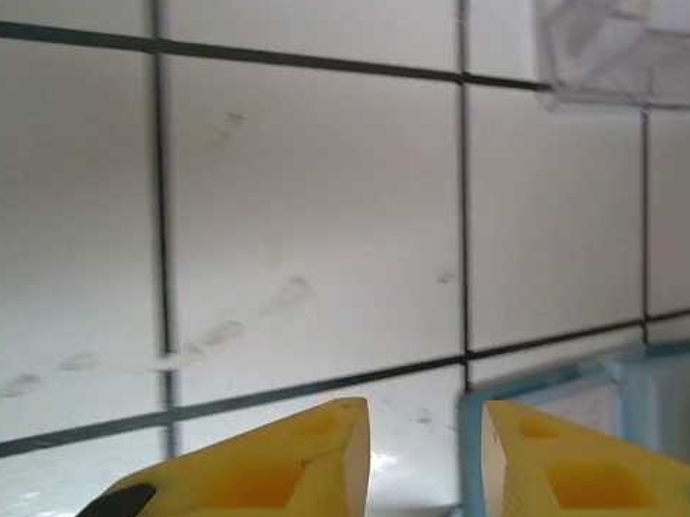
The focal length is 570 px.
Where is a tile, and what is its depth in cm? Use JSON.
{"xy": [56, 281], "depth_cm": 14.0}
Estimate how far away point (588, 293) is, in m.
0.24
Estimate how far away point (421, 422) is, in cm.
19.7
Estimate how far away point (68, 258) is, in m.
0.14
